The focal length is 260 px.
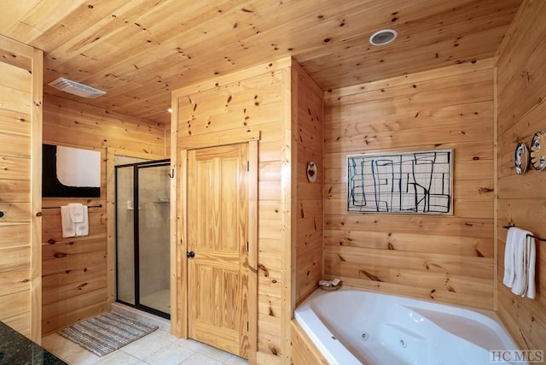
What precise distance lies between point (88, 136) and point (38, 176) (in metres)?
1.32

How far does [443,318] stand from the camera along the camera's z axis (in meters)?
2.12

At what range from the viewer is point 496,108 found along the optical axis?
6.89 feet

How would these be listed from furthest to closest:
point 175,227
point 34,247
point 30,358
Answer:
point 175,227, point 34,247, point 30,358

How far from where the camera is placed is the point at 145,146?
12.4 feet

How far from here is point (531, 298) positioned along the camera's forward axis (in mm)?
1428

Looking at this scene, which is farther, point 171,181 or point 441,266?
point 171,181

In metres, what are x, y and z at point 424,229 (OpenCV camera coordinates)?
(1.37, 0.43, 2.35)

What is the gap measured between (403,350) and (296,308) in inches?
36.5

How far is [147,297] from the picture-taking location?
3.21 metres

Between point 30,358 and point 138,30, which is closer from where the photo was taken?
point 30,358

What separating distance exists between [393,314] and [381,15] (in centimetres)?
234

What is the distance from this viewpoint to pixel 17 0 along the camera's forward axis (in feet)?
4.95

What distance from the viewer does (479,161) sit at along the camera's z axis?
2.17m

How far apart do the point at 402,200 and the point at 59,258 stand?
364cm

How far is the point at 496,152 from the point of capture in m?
2.10

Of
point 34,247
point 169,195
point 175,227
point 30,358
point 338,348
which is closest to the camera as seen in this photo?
point 30,358

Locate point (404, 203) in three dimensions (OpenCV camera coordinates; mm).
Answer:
(1224, 190, 2406)

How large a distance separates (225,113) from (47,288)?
8.76 ft

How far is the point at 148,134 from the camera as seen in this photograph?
151 inches

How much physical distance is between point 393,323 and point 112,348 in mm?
2616

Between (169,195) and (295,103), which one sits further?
(169,195)

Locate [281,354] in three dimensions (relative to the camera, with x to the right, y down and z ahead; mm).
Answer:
(66, 1390, 2102)
